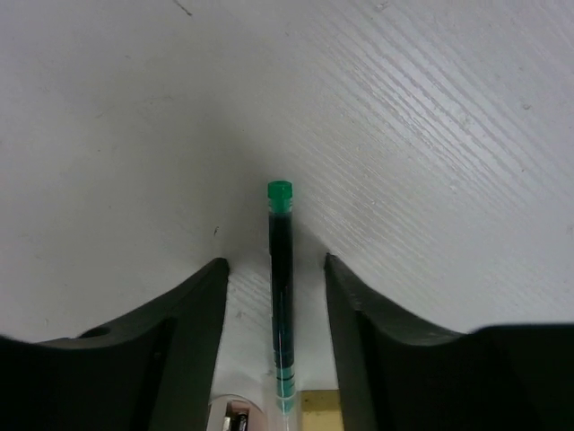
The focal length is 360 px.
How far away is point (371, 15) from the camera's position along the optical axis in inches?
4.60

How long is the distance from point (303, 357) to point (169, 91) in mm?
130

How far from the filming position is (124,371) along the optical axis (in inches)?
2.23

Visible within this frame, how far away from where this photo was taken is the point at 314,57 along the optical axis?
12.1cm

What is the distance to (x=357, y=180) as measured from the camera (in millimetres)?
137

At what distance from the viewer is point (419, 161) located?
135 mm

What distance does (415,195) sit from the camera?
0.140 meters

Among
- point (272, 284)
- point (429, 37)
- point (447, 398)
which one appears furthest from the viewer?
point (272, 284)

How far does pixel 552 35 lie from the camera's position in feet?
0.392

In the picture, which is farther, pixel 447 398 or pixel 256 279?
pixel 256 279

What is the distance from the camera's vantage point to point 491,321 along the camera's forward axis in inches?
6.39

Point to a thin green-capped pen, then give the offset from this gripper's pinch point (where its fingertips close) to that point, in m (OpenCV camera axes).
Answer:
[280,287], offset (0.002, 0.010, -0.002)

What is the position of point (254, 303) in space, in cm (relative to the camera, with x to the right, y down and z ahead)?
(-1.5, 3.8, 15.8)

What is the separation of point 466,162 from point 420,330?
0.088 m

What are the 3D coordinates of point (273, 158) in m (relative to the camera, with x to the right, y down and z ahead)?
(-0.006, -0.022, 0.134)

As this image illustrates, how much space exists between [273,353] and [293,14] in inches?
5.57

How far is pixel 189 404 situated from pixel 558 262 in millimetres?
157
